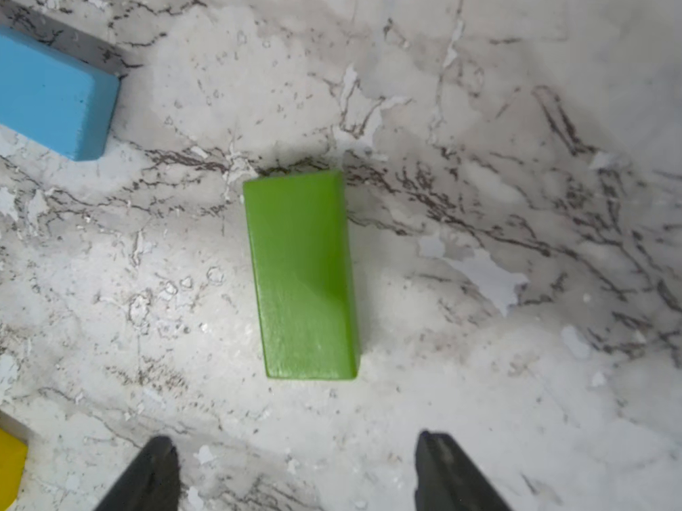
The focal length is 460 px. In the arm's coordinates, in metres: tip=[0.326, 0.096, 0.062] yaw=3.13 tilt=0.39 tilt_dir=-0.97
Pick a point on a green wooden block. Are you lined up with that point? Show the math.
Green wooden block: at (303, 273)
Going straight down, the gripper lands at: (325, 360)
Gap right in the picture ≈ -0.007 m
Gap up in the picture ≈ 0.025 m
Picture right, in the arm's axes = (cos(yaw), sin(yaw)) = (cos(3.13), sin(3.13)) = (-1.000, 0.012)
Picture up, in the arm's axes = (-sin(yaw), cos(yaw)) = (-0.012, -1.000)
Move = gap right × picture right + gap up × picture up = -0.007 × (-1.000, 0.012) + 0.025 × (-0.012, -1.000) = (0.007, -0.025) m
Goal = tip + move = (0.326, 0.096) + (0.007, -0.025) = (0.333, 0.071) m
Length of the move = √(0.007² + (-0.025)²) = 0.026 m
Lined up (within 0.02 m)? 0.026 ≥ 0.02, so no
